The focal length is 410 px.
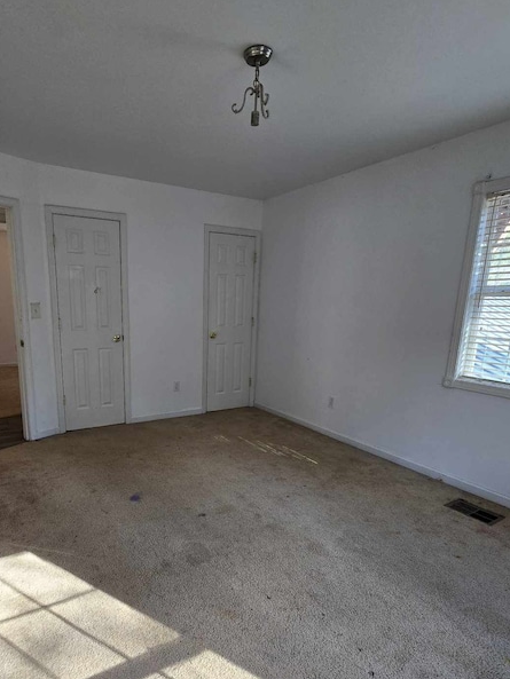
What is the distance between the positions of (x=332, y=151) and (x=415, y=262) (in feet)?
3.56

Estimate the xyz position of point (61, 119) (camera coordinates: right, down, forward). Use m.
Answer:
(-1.27, -1.39, 2.72)

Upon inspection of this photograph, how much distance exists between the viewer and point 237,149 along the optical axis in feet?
11.0

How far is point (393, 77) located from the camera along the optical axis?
239 centimetres

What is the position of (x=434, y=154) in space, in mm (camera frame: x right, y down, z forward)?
(1285, -1312, 3361)

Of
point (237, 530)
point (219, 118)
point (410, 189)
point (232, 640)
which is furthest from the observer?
point (410, 189)

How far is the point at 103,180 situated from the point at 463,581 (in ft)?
13.7

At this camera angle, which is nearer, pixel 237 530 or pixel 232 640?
pixel 232 640

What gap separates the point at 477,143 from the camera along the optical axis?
123 inches

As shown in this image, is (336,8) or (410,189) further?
(410,189)

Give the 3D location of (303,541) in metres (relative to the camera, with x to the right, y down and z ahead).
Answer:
(0.28, 1.20, 2.28)

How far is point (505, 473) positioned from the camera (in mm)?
2874

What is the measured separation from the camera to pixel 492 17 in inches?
77.1

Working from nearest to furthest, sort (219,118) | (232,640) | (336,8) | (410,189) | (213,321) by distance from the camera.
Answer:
(232,640) → (336,8) → (219,118) → (410,189) → (213,321)

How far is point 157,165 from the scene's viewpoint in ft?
12.1

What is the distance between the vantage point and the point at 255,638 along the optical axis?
5.07 ft

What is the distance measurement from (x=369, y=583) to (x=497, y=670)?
579 mm

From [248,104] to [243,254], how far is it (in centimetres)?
239

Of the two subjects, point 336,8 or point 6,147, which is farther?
point 6,147

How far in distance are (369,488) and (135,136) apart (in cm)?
308

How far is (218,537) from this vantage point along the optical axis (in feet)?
7.36

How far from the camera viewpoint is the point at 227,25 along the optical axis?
75.8 inches

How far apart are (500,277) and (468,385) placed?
2.47ft
